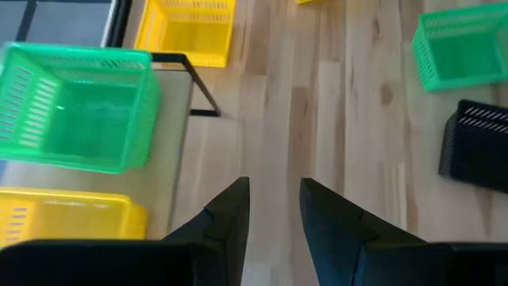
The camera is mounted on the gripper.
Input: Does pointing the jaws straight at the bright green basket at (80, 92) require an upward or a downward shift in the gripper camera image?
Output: Up from the camera's view.
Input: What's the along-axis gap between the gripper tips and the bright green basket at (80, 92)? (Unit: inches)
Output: Approx. 8.2 inches.
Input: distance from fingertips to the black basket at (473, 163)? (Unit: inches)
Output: The gap is 16.1 inches.
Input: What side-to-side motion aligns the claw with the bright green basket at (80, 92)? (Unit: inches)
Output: That's 8.6 inches to the left.
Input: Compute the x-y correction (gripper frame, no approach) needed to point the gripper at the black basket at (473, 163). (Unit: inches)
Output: It's 12.2 inches to the right and 3.8 inches down.
